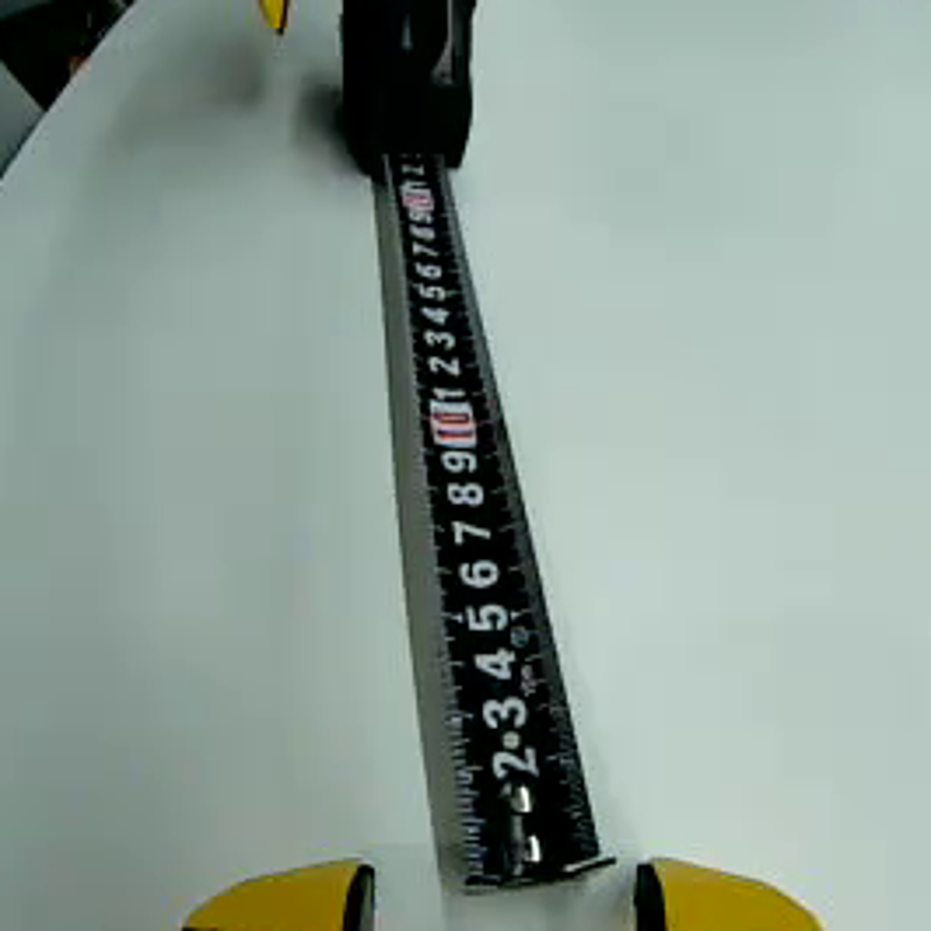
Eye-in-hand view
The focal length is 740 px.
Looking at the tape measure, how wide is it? approximately 2.6 centimetres
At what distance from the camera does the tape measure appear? approximately 15.2 centimetres
